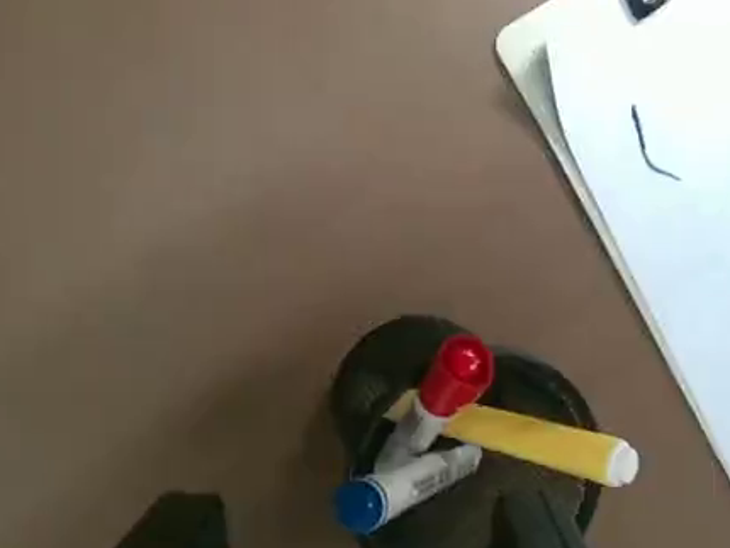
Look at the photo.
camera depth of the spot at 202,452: 295 mm
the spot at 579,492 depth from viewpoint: 223 mm
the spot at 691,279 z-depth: 320 mm
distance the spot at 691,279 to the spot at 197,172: 242 mm
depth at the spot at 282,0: 285 mm
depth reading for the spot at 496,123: 302 mm
